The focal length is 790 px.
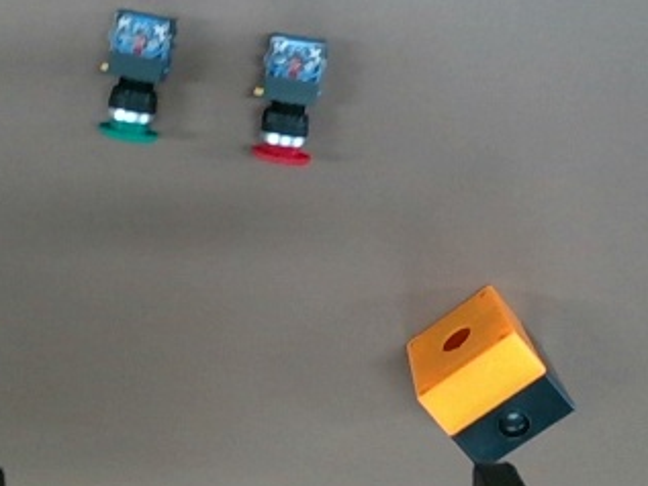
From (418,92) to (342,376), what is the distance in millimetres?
206

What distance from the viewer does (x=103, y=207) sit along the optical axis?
1.717ft

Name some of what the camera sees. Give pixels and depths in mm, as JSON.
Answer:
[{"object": "orange box", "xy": [487, 374], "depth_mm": 482}]

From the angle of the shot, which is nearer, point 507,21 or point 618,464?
point 507,21

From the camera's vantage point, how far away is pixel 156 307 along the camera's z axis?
54.8cm

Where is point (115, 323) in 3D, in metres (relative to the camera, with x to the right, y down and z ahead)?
(-0.146, 0.056, 0.552)

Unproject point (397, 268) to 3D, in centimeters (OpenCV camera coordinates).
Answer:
(4.9, 1.7, 53.7)

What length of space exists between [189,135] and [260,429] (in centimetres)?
22.1

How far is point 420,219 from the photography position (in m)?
0.525

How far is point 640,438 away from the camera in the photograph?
22.78 inches

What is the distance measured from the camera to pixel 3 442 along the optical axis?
585mm

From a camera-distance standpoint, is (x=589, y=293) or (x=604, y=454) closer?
(x=589, y=293)

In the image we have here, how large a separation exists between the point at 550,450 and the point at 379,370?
13.9cm

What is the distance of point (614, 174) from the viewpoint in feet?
1.687

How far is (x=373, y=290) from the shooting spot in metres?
0.543

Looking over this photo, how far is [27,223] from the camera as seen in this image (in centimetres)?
52.7

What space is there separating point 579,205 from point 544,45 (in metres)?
0.107

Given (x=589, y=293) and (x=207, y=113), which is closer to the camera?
(x=207, y=113)
